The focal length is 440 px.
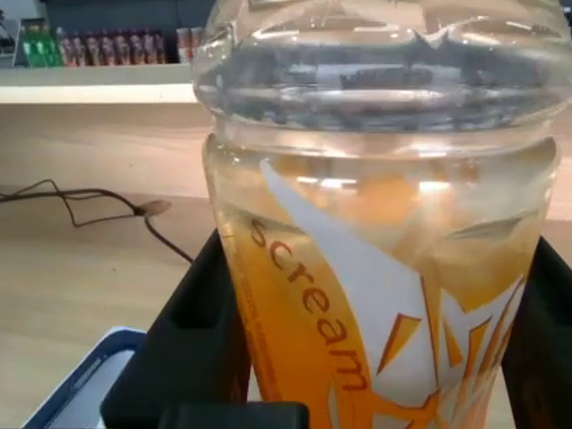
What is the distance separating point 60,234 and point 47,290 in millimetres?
125

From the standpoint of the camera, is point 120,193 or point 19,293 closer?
point 19,293

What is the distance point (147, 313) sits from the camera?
1.302 feet

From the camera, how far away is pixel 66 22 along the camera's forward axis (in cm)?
218.3

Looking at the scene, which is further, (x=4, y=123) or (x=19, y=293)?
(x=4, y=123)

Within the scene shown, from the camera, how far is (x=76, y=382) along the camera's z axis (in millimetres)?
243

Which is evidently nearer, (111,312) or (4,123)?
(111,312)

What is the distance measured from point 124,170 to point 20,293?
0.229 metres

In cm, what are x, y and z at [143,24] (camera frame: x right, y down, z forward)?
(-65.0, -87.6, 207.1)

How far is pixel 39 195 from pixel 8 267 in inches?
7.28

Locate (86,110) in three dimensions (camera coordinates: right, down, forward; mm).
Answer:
(-263, -139, 606)

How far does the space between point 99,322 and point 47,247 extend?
0.189 m

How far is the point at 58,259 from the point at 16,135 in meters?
0.273

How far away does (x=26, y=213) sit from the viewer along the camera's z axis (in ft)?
2.055

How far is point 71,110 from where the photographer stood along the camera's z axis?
61.4 cm

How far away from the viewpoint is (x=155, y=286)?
43.4 cm

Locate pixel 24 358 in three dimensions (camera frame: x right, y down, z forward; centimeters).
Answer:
(-20.6, 11.5, 36.7)

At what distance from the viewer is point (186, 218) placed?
1.822 ft

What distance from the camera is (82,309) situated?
1.364 feet

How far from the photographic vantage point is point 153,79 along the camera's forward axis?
480mm

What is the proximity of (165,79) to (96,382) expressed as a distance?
324 mm
